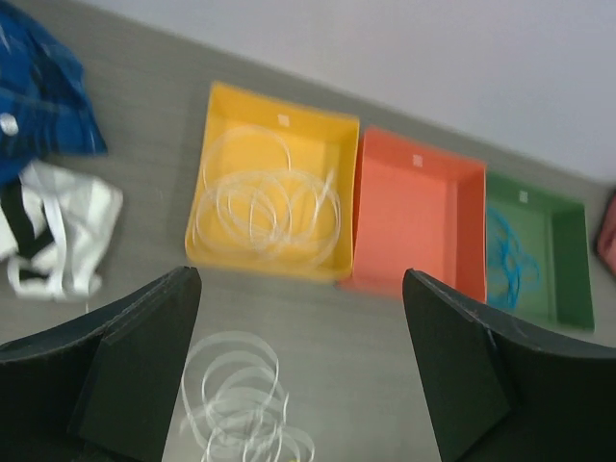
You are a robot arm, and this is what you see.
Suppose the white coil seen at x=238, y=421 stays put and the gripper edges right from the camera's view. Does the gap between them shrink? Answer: no
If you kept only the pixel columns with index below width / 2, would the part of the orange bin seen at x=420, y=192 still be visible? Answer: no
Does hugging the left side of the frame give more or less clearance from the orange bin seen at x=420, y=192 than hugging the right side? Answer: more
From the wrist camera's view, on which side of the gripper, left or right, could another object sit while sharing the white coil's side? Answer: left
